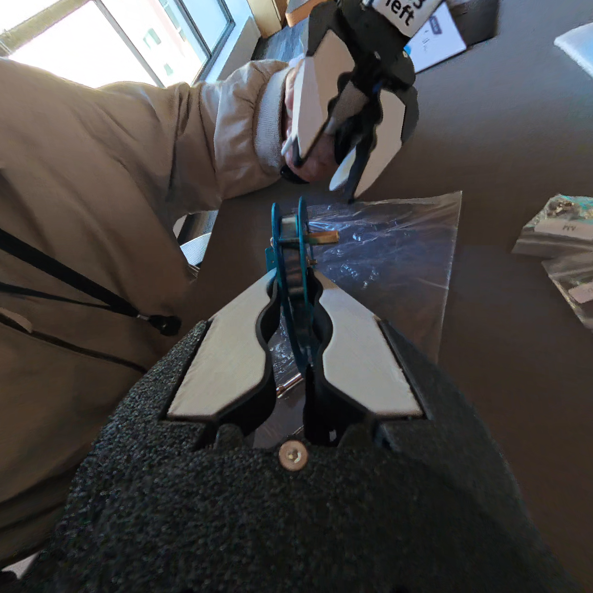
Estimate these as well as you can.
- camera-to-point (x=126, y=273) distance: 307 mm.
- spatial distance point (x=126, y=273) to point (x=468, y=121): 423 mm.
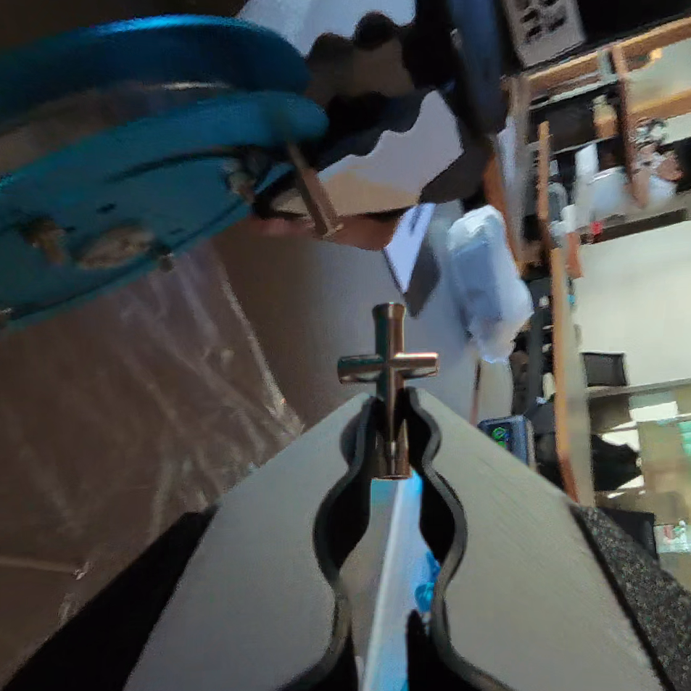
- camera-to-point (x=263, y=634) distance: 70 mm.
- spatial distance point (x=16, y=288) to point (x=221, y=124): 68 mm.
